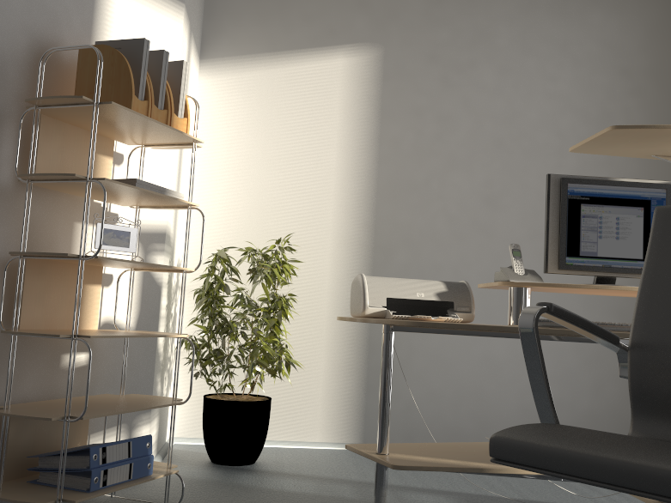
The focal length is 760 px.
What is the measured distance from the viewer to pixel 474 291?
4394 mm

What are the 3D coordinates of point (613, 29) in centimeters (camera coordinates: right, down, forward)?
(171, -136, 459)

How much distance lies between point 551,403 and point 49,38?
220 centimetres

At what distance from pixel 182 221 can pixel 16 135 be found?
1.48 m

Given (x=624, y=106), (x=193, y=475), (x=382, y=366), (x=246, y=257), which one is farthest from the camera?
(x=624, y=106)

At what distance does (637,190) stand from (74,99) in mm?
2011

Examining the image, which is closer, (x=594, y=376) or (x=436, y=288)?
(x=436, y=288)

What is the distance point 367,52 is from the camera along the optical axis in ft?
14.6

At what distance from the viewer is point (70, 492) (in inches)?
96.8

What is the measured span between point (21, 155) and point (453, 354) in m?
2.60

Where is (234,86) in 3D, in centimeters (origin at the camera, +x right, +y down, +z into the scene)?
(-57, -95, 436)

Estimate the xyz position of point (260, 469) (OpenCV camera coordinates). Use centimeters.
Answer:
(-35, 102, 360)

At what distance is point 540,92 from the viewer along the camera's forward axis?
452 centimetres

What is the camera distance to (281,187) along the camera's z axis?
4337 millimetres

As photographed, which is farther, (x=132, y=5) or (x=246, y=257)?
(x=246, y=257)

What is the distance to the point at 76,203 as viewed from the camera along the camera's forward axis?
293 centimetres

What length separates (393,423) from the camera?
14.1 feet

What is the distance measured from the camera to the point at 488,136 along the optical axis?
14.7 feet

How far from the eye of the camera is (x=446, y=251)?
173 inches

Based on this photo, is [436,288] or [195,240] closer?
[436,288]

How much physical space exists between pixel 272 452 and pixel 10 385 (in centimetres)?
181

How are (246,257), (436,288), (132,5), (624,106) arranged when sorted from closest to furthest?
1. (436,288)
2. (132,5)
3. (246,257)
4. (624,106)

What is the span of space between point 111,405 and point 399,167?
2.31 m
